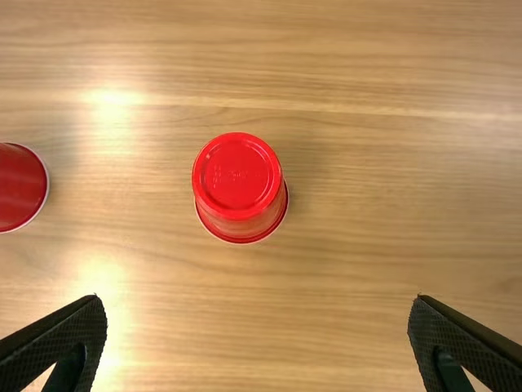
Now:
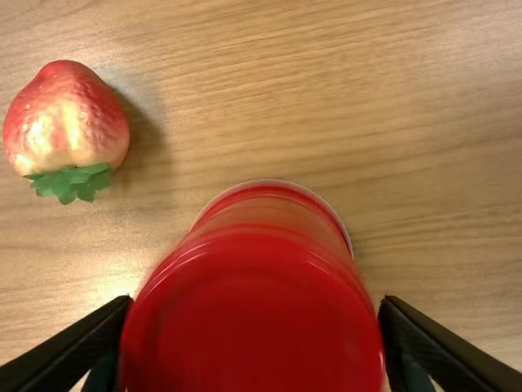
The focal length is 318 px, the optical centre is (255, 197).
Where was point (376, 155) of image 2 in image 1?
[397, 250]
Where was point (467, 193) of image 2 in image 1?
[442, 283]
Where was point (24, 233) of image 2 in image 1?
[179, 250]
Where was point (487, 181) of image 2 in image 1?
[454, 279]
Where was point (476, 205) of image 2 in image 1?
[446, 291]
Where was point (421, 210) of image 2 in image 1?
[415, 287]
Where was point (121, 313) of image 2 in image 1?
on the gripper
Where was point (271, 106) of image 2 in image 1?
[343, 209]
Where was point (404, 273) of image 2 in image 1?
[400, 321]
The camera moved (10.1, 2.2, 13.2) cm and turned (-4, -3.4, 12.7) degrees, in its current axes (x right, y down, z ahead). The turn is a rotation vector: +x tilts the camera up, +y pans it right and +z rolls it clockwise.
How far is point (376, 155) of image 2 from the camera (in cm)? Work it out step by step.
Same point in image 1: (397, 250)
Lens distortion: small
With the camera's turn undone = (397, 250) rotated by (4, 3.4, -12.7) degrees = (425, 194)
Disparity in x = 425 - 376 = 49 px
Pixels from centre = 425 - 255 = 170 px
Depth = (focal length · move right - pixels from centre · move ahead) / disparity = (318 · 10.1 - 170 · 13.2) / 49 = (3211.8 - 2244) / 49 = 967.8 / 49 = 19.8 cm
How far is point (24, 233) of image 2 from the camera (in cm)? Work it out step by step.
Same point in image 1: (179, 250)
Lens distortion: small
With the camera's turn undone = (179, 250) rotated by (4, 3.4, -12.7) degrees = (210, 240)
Disparity in x = 210 - 24 = 186 px
Pixels from centre = 210 - 255 = -45 px
Depth = (focal length · move right - pixels from centre · move ahead) / disparity = (318 · 10.1 - (-45) · 13.2) / 186 = (3211.8 - (-594)) / 186 = 3805.8 / 186 = 20.5 cm
